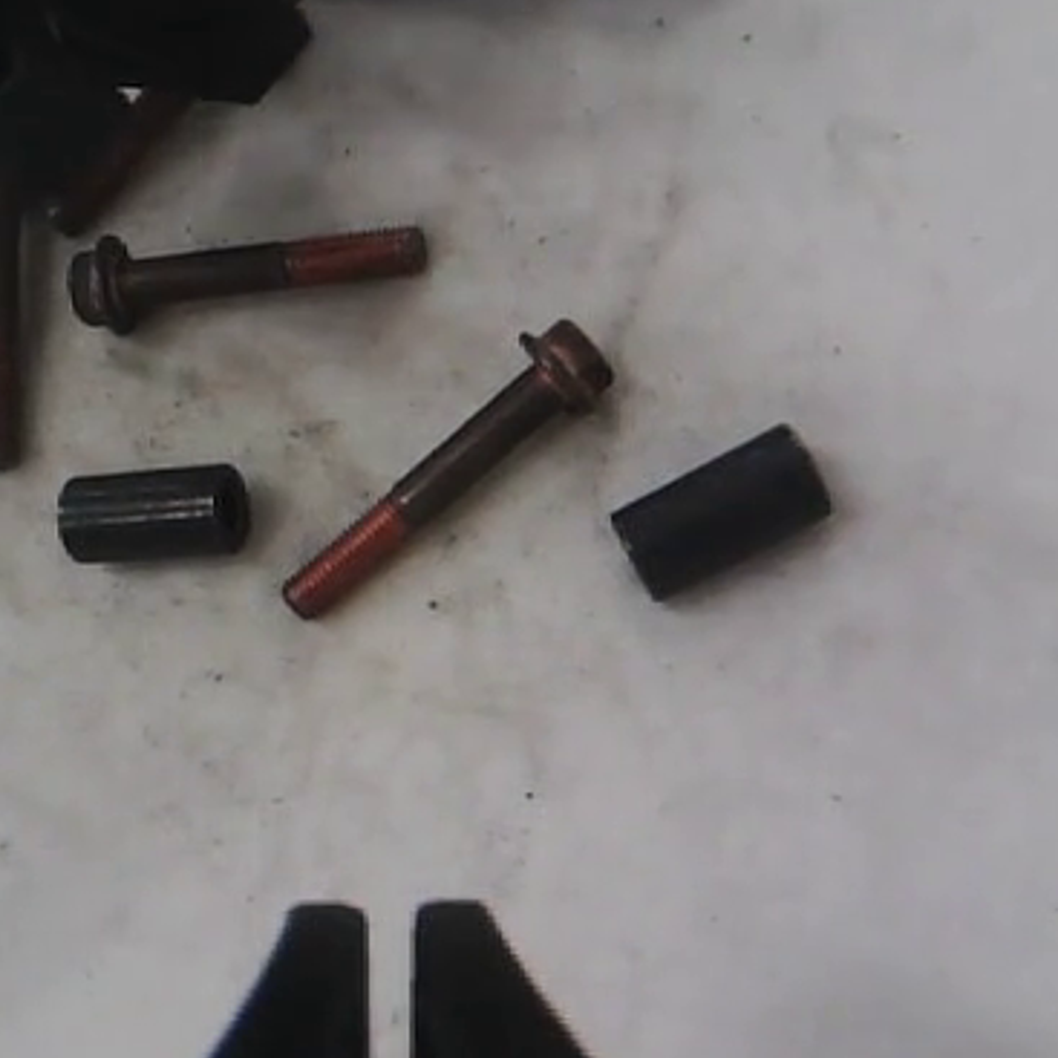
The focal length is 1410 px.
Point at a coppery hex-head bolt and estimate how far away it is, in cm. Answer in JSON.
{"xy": [569, 376], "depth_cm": 25.9}
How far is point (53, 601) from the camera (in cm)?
29.4
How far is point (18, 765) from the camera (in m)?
0.286
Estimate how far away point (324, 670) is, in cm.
27.2
